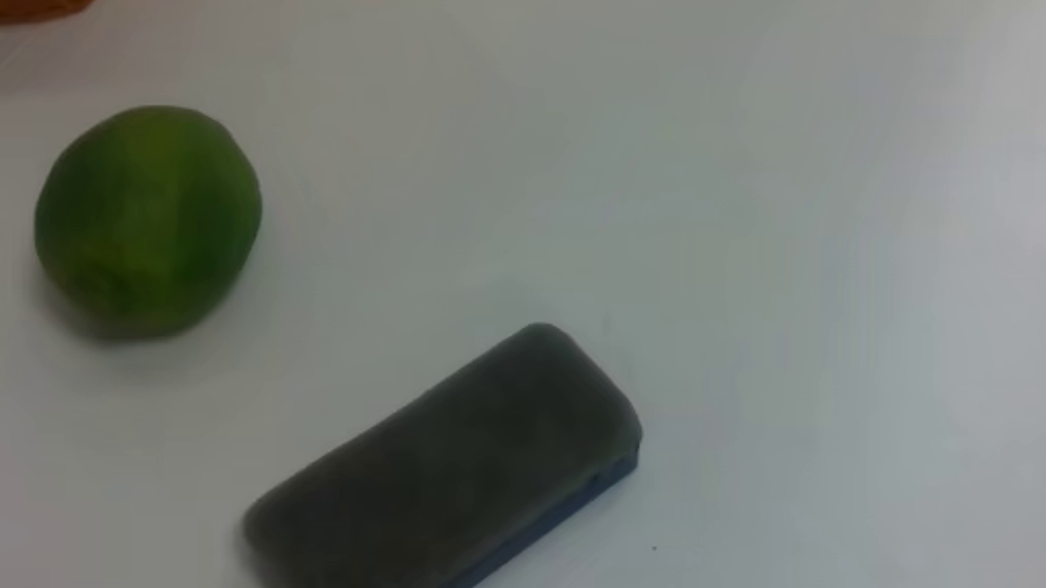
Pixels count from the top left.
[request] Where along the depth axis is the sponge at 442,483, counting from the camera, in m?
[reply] That's 0.31 m.
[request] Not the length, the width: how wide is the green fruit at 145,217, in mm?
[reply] The green fruit at 145,217: about 57 mm.
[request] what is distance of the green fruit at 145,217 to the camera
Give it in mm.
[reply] Around 310 mm.
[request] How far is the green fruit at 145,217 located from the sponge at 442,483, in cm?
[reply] Just about 10 cm.
